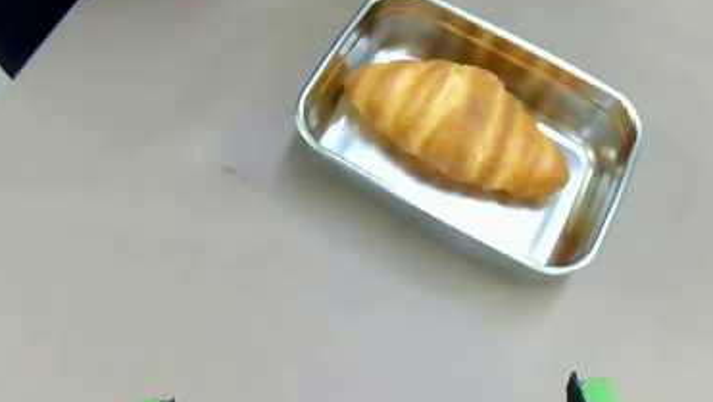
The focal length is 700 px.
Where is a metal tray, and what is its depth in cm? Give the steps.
Location: (548, 239)
Edge pixels: (325, 56), (617, 203)
Span in the image = √((617 − 325)² + (203 − 56)²) = 327 px
Physical span ≈ 19.4 cm
Depth = focal length × physical span / span in the image = 700 × 19.4 / 327 = 41.5 cm
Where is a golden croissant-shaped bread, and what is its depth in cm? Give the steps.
Location: (446, 114)
Edge pixels: (358, 67), (567, 178)
Span in the image = √((567 − 358)² + (178 − 67)²) = 237 px
Physical span ≈ 14.5 cm
Depth = focal length × physical span / span in the image = 700 × 14.5 / 237 = 42.8 cm
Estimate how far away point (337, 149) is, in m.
0.431
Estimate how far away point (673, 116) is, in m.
0.464
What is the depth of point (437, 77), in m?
0.412
